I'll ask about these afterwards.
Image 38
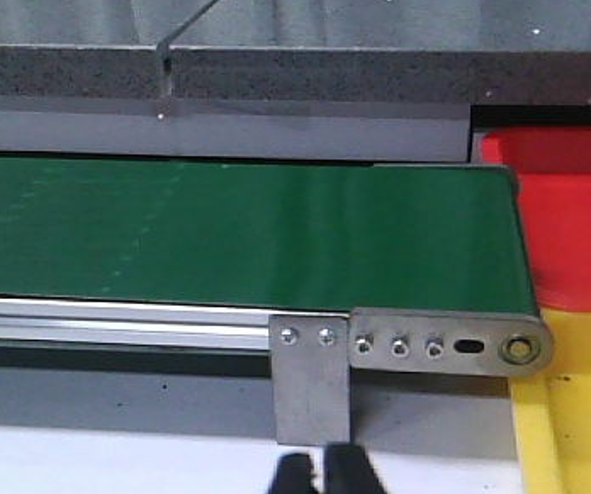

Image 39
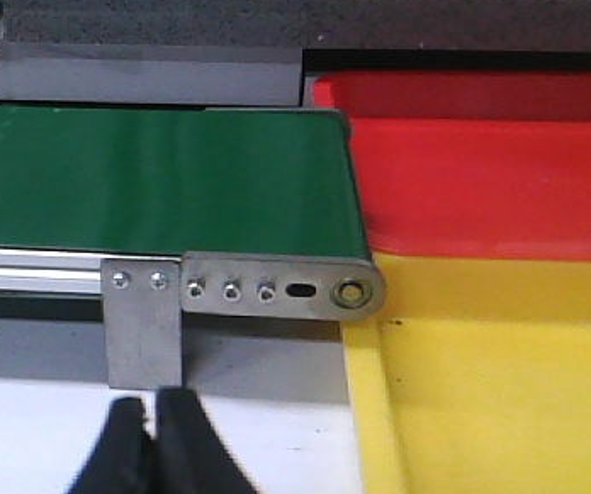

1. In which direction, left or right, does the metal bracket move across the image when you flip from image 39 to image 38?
right
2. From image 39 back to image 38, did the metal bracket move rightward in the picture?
yes
